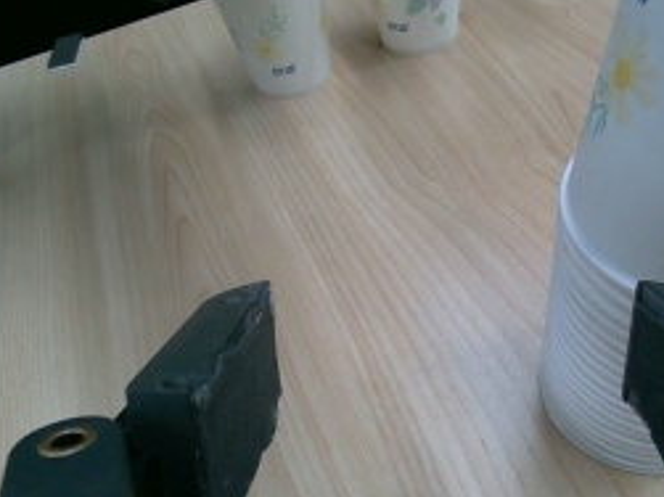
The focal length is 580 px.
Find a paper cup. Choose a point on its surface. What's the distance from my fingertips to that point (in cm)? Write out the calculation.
Where the fingertips would meet: pixel (451, 334), depth ≈ 11.2 cm
Paper cup: pixel (421, 17), depth ≈ 36.0 cm
Forward = object depth - fingertip depth = 36.0 - 11.2 = 24.8 cm
Right of the fingertips ≈ 0.2 cm
Down from the fingertips ≈ -18.1 cm
Distance = sqrt(forward^2 + right^2 + down^2) = sqrt(24.8^2 + 0.2^2 + (-18.1)^2) = 30.7 cm
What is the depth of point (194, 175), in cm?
33.3
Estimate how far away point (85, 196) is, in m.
0.335
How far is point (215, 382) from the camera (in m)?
0.074
